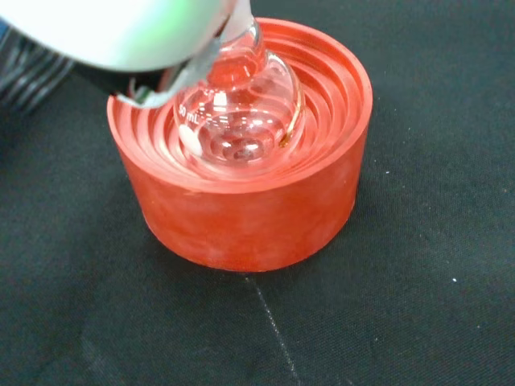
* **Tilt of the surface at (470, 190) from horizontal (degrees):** 0°
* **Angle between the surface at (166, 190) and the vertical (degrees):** 1°
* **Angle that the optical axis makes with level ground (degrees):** 51°
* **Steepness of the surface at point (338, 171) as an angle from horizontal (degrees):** 87°
